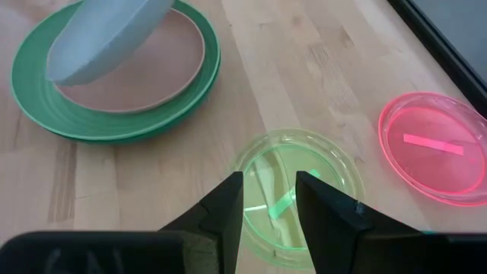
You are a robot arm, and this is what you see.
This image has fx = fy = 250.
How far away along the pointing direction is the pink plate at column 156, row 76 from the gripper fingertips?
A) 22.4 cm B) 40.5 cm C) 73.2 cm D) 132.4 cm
A
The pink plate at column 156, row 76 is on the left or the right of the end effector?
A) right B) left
B
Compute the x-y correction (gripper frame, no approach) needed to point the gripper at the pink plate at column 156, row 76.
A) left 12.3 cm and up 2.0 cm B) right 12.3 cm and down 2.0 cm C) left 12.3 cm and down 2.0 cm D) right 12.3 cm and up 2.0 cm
A
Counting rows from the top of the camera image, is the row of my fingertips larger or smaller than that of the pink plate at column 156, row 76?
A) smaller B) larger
B
